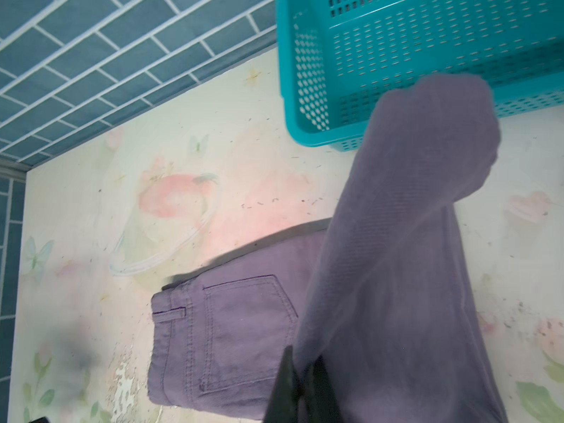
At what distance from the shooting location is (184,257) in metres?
0.411

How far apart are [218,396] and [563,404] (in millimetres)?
373

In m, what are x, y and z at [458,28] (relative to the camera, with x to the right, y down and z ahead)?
(0.233, -0.226, 0.303)

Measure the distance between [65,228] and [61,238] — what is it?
0.071 ft

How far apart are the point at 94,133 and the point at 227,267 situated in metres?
0.510

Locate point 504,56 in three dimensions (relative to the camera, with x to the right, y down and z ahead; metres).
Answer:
(0.272, -0.177, 0.277)

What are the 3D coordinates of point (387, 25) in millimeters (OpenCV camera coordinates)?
(155, -253, 343)

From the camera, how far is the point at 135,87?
0.499 meters

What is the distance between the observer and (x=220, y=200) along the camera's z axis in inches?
15.89

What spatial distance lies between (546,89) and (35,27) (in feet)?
2.092

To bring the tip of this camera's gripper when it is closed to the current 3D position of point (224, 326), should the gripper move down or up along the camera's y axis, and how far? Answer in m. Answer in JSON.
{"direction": "down", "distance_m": 0.104}

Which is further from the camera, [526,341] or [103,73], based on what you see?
[103,73]

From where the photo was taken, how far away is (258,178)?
383 mm

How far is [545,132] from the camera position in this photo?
249 millimetres

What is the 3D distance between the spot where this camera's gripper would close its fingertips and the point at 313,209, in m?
0.255

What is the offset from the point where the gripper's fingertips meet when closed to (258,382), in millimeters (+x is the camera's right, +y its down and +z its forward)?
(-34, 151, 207)

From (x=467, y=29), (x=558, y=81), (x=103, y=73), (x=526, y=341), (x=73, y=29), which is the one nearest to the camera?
(x=558, y=81)

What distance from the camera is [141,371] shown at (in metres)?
0.406

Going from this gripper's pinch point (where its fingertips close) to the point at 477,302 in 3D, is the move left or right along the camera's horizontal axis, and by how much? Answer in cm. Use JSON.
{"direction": "right", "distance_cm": 21.2}

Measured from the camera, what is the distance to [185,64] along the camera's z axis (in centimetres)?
45.8

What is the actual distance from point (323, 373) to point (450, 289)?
0.228 metres

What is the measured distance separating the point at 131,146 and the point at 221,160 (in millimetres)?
237

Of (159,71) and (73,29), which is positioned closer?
(73,29)

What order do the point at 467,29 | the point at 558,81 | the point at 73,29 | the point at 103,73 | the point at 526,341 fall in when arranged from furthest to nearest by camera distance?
the point at 103,73 → the point at 73,29 → the point at 467,29 → the point at 526,341 → the point at 558,81

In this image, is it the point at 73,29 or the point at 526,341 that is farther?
the point at 73,29

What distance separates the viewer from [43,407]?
48.0cm

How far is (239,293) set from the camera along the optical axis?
1.142ft
